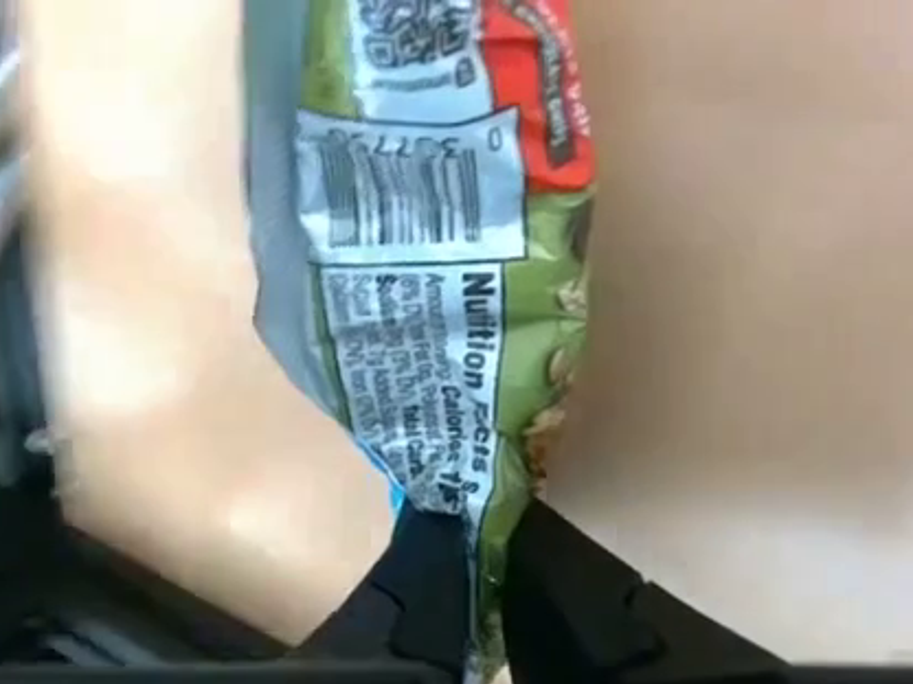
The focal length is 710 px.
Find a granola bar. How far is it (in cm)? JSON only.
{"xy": [440, 264], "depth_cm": 8.0}
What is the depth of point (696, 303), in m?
0.092
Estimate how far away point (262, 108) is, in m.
0.085
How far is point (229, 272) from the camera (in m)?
0.130
